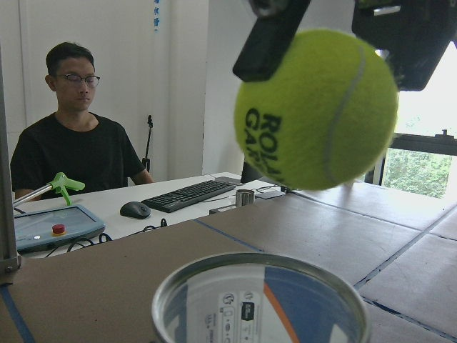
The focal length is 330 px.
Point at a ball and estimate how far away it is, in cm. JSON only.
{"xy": [315, 125], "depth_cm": 14.7}
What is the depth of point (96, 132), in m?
1.471
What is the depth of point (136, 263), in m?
0.576
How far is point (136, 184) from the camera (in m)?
1.646
